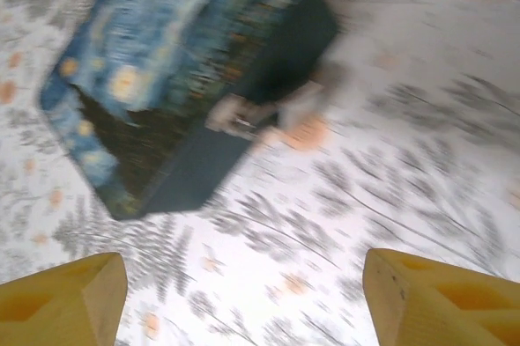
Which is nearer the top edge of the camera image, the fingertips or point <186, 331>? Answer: The fingertips are closer to the top edge than point <186, 331>.
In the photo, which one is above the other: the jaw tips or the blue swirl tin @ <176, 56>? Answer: In the photo, the blue swirl tin @ <176, 56> is above the jaw tips.
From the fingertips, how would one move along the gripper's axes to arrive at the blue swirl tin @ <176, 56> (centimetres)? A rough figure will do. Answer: Looks like 3 centimeters left, 3 centimeters up and 12 centimeters forward.
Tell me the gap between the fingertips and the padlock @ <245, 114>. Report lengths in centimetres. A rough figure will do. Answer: 11 centimeters, roughly.
